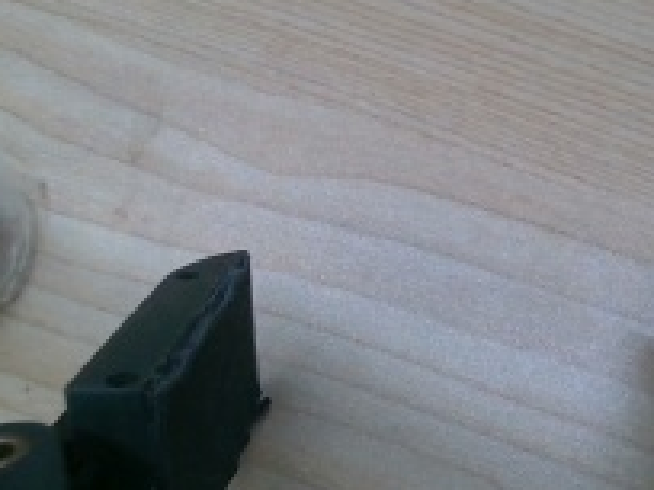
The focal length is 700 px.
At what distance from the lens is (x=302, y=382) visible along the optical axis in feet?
0.354

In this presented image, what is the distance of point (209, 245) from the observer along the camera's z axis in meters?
0.122

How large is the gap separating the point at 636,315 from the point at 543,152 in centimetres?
3.5

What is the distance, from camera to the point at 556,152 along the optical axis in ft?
0.407

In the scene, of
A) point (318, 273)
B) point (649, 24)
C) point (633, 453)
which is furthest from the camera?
point (649, 24)

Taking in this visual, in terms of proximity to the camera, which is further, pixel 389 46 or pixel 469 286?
pixel 389 46

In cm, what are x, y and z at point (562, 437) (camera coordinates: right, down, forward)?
(3.5, 2.8, 9.9)

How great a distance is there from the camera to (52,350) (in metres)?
0.116

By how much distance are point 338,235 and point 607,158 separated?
0.167 feet

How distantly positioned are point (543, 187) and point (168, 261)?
0.217ft

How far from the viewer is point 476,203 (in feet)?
0.396

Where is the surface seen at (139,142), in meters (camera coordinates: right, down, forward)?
(-0.034, -0.019, 0.136)

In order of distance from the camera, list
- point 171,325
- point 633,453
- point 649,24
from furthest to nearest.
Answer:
point 649,24 → point 633,453 → point 171,325

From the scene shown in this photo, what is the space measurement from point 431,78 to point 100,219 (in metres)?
0.067

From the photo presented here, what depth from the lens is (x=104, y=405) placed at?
0.064m

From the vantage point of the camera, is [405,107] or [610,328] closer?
[610,328]

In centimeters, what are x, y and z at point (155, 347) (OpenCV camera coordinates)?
(-1.6, 1.0, 7.1)

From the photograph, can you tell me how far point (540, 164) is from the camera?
123mm

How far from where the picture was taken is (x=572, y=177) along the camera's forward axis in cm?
12.1

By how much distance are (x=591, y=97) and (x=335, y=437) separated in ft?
0.262

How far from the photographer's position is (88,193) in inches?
5.15

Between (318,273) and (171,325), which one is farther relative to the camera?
(318,273)

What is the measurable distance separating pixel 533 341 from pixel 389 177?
1.54 inches
